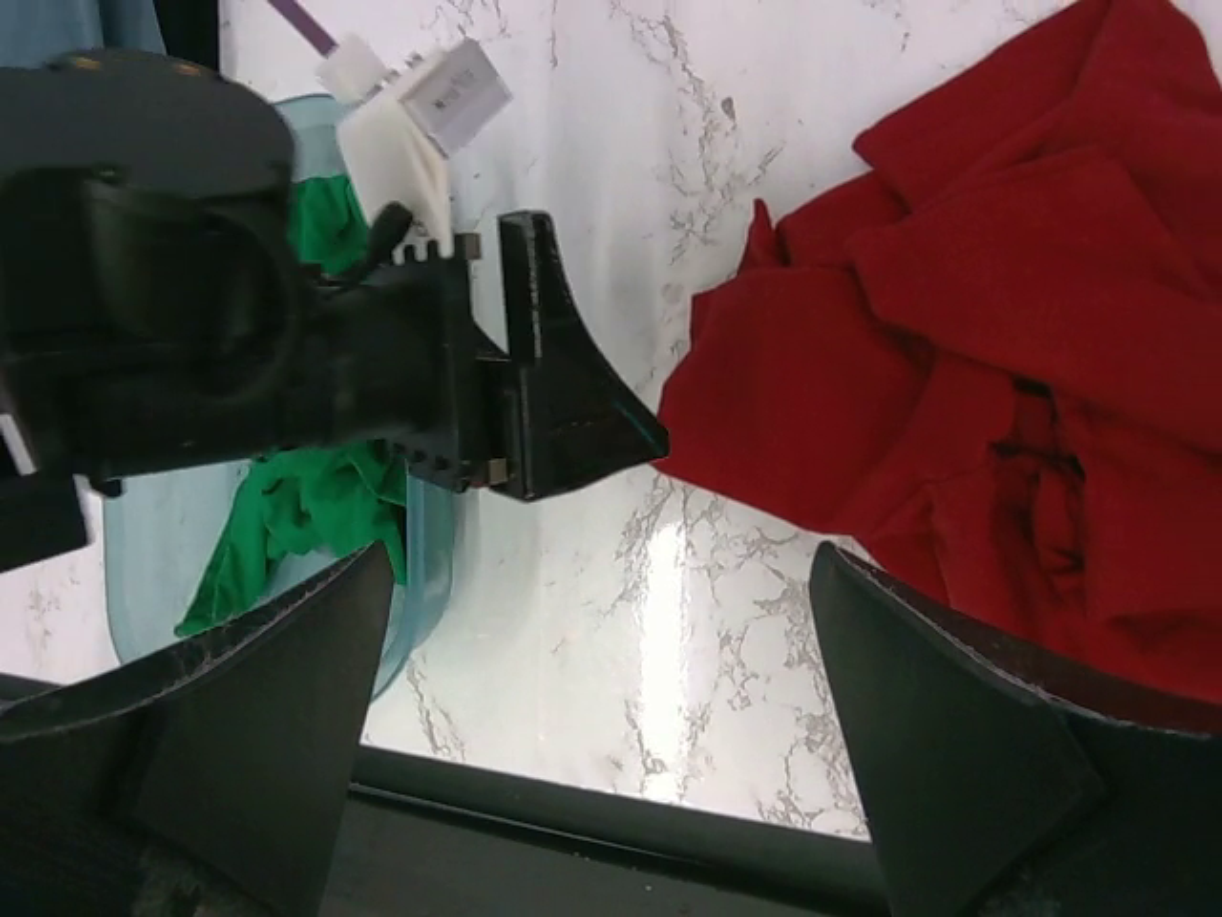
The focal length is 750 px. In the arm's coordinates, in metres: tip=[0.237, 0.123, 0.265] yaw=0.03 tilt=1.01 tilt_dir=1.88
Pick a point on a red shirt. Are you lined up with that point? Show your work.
Red shirt: pixel (993, 383)
Spot straight below the gripper: (808, 538)
Offset right in the image ~ 0.085 m
Offset up in the image ~ 0.062 m
Image right, in the arm's axes = (cos(yaw), sin(yaw)) = (cos(0.03), sin(0.03)) = (1.000, 0.030)
Image up, in the arm's axes = (-sin(yaw), cos(yaw)) = (-0.030, 1.000)
Move = offset right * image right + offset up * image up = 0.085 * (1.000, 0.030) + 0.062 * (-0.030, 1.000) = (0.083, 0.065) m
New position = tip + move = (0.237, 0.123) + (0.083, 0.065) = (0.320, 0.188) m
Length of the move = sqrt(0.083**2 + 0.065**2) = 0.105 m
Lined up (within 0.02 m)? 0.105 >= 0.02, so no
